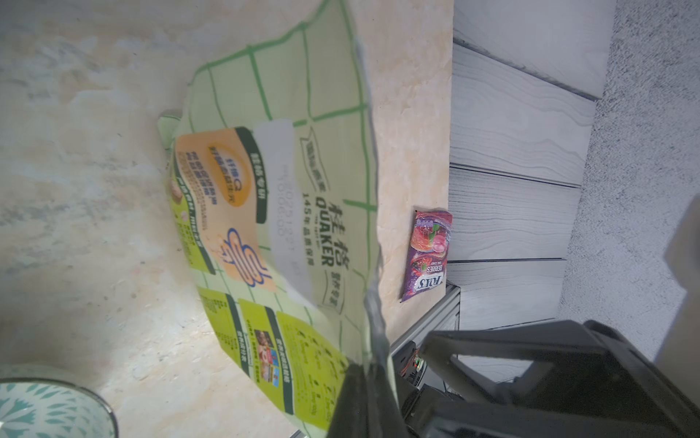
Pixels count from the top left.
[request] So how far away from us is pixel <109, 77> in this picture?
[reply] Close to 6.6 inches.
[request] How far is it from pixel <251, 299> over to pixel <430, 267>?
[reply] roughly 14.2 inches
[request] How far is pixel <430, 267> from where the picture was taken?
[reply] It's roughly 17.7 inches from the lens.
